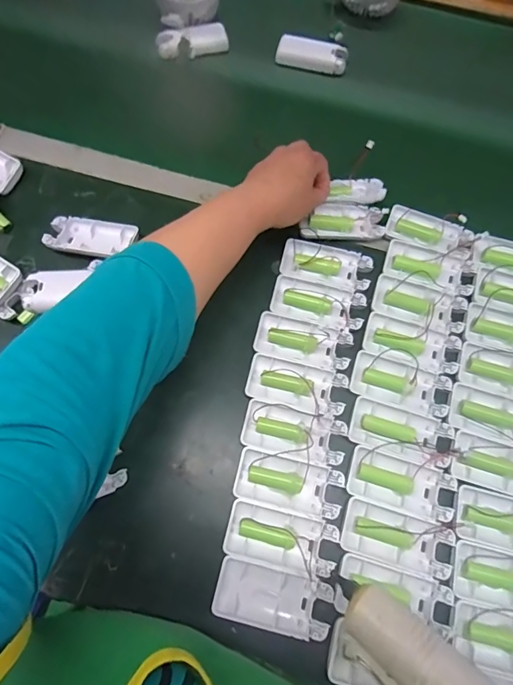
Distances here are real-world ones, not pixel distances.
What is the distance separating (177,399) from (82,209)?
0.244m

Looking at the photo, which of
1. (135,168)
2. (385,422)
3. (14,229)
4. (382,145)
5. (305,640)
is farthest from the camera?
(382,145)

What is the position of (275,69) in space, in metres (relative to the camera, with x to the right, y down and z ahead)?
(0.025, -0.365, 0.579)

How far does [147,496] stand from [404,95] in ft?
1.890

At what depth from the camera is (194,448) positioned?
40.7 centimetres

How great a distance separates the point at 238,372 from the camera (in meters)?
0.423

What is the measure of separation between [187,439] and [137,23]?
55.6 cm

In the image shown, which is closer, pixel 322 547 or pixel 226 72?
pixel 322 547

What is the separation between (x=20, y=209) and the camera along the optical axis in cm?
47.9

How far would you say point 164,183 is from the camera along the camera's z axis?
52.0cm

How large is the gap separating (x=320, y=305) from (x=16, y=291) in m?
0.308

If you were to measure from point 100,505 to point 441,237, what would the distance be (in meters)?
0.445

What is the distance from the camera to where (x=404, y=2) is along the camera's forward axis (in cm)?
60.5

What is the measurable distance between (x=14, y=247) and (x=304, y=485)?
394 mm

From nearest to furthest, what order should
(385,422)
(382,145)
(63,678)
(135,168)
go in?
(63,678)
(385,422)
(135,168)
(382,145)

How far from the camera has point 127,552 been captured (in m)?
0.374

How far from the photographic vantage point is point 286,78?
57.9cm

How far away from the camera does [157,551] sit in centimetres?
37.8

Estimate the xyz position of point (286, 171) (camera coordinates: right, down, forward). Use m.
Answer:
(0.027, -0.158, 0.400)

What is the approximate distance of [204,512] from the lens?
38.9 centimetres

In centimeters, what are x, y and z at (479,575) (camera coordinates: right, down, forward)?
(18.8, 19.6, 36.5)

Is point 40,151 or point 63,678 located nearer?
point 63,678

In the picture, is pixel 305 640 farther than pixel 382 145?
No
